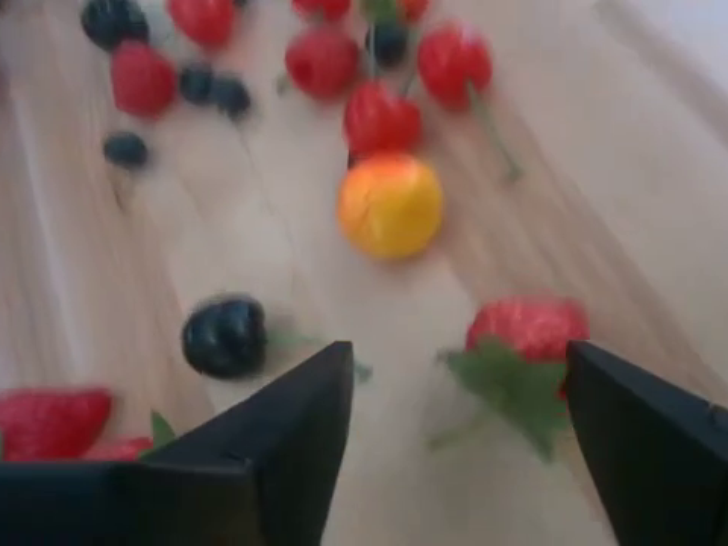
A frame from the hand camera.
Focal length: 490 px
From the camera's spot, on which side of the dark berry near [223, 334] should I tell someone to look for the red strawberry near [47, 422], left or right? left
Gust hitting the dark berry on its outward-facing side: would it move right or left in the photo? right
In a copy of this image mirrored top-to-bottom, is the red strawberry near [47, 422] to the left or right of the small orange-yellow fruit near [392, 196]? left
Treating the image as a 2D array with row 0 at the bottom, is the dark berry in a higher-numbered row than the small orange-yellow fruit near [392, 196]? no
